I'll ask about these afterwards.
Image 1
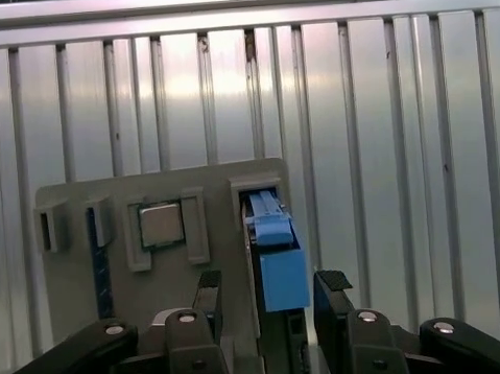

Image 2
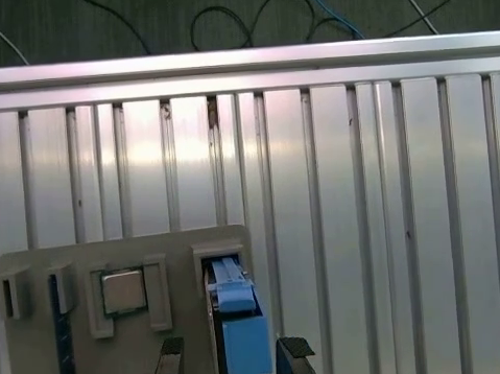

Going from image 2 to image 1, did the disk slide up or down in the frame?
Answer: up
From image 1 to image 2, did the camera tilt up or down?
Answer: up
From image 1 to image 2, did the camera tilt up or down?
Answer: up
